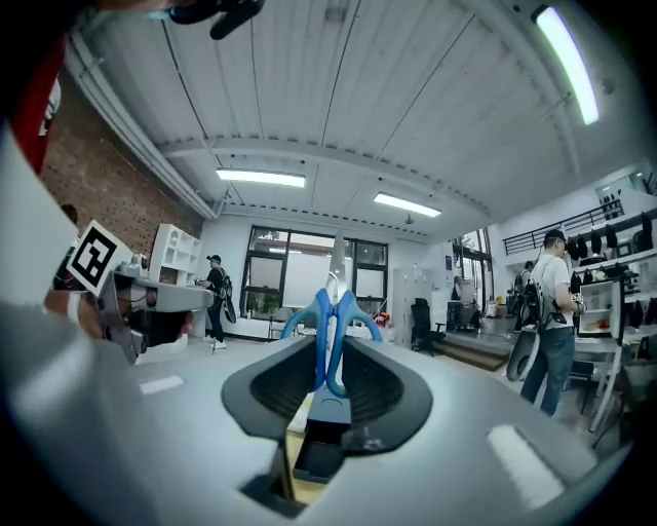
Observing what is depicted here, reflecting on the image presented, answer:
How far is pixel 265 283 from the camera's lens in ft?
10.34

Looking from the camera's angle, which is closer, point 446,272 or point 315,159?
point 315,159

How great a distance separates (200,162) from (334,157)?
1.97m

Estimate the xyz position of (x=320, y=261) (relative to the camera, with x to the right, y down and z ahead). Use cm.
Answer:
(-25.8, 6.3, 345.4)

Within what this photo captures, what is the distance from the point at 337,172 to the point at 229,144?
140.9 cm

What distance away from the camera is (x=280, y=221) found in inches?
130.24

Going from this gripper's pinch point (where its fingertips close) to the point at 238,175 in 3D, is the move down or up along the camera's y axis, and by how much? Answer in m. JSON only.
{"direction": "up", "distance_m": 1.058}

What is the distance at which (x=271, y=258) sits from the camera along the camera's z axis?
3248 mm

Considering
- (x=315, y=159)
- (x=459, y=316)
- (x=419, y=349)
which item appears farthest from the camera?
(x=459, y=316)

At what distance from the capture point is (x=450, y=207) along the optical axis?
2.31 metres

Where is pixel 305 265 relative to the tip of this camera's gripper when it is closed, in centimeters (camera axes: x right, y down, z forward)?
(-58.6, 10.0, 326.1)

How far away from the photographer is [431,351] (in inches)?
91.69

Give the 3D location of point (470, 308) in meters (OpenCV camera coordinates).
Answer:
(3.630, 1.315, 3.135)

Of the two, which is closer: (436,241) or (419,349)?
(419,349)

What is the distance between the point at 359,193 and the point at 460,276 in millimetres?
3843

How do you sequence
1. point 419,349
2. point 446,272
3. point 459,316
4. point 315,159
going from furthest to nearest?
point 446,272 > point 459,316 > point 419,349 > point 315,159

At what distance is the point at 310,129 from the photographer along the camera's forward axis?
1344mm

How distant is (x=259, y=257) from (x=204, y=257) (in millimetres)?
1200

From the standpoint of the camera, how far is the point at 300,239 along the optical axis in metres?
3.43

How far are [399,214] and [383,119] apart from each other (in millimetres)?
2037

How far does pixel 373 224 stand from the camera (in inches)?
138.47

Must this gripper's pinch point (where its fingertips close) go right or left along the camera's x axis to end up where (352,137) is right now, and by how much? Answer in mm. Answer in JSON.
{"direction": "right", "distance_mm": 225}

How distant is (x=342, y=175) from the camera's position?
6.642ft

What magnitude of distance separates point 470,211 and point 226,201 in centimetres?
475.0

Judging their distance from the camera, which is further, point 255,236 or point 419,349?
point 255,236

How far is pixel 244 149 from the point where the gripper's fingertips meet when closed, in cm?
203.6

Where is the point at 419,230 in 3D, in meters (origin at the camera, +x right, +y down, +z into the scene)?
(2.188, -0.704, 3.547)
